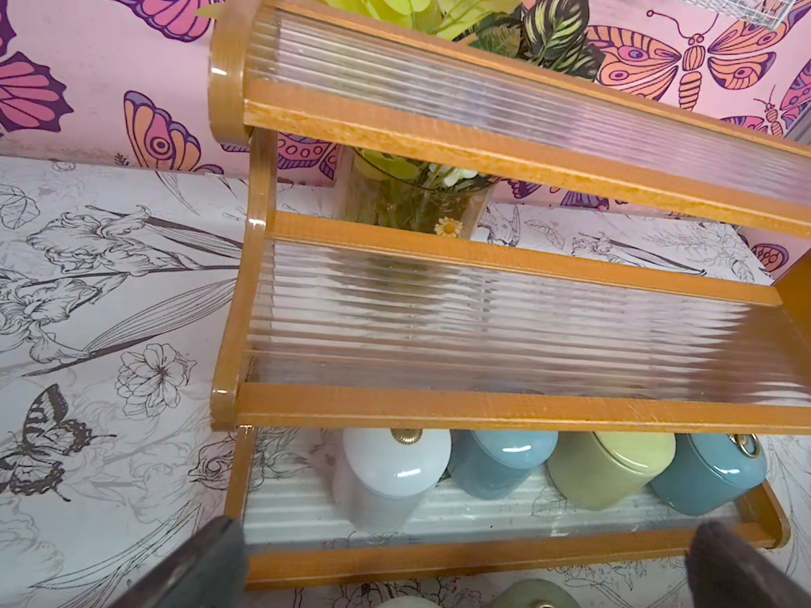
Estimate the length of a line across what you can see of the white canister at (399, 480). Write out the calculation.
True span ~ 7.1 cm
Edge pixels: (333, 479), (437, 481)
Span in the image = sqrt((437 - 333)**2 + (481 - 479)**2) = 104 px
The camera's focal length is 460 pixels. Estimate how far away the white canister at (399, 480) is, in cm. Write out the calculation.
Depth = focal length * true span / span in the image = 460 * 7.1 / 104 = 31.4 cm
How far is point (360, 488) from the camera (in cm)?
29.4
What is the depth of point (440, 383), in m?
0.273
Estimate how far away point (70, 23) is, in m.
0.434
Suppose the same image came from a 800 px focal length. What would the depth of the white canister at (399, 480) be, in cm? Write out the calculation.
Depth = focal length * true span / span in the image = 800 * 7.1 / 104 = 54.6 cm
